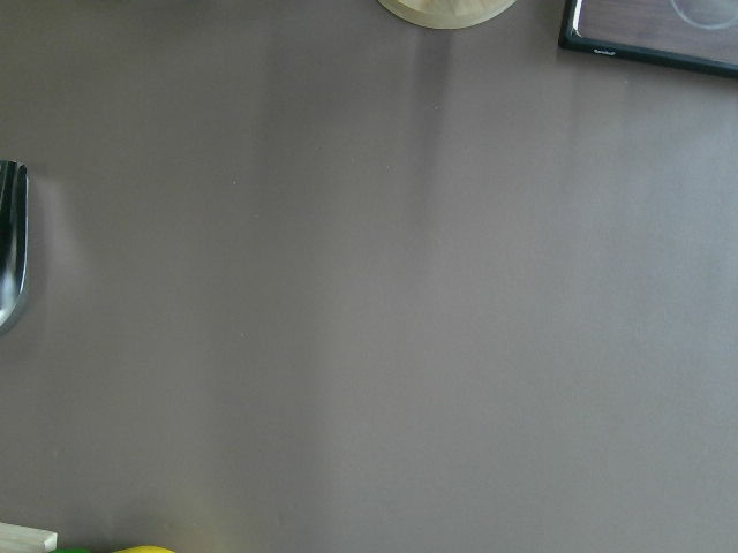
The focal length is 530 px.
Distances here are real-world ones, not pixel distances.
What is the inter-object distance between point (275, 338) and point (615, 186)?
29.5cm

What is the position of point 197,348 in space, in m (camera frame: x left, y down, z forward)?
(0.139, 0.059, 0.428)

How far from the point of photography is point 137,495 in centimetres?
43.5

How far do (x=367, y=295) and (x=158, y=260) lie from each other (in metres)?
0.169

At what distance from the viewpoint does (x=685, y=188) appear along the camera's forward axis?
0.418 m

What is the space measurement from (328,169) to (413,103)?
8.5 centimetres

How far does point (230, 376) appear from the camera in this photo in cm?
42.9

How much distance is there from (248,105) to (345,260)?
144 mm

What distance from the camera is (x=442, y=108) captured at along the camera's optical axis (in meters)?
0.418

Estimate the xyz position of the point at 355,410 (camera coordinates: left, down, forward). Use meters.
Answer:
(0.012, 0.110, 0.430)

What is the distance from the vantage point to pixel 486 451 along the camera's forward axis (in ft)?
1.412

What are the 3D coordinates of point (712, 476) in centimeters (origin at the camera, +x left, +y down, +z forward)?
(-27.6, 16.3, 42.9)

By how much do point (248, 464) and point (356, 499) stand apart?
0.303ft

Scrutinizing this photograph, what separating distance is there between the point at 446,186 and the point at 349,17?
0.151 meters

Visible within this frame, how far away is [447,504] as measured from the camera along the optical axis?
0.433 metres

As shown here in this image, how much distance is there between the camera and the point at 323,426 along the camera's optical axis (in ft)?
1.412

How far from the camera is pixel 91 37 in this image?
418 mm

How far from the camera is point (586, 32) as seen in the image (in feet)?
1.337
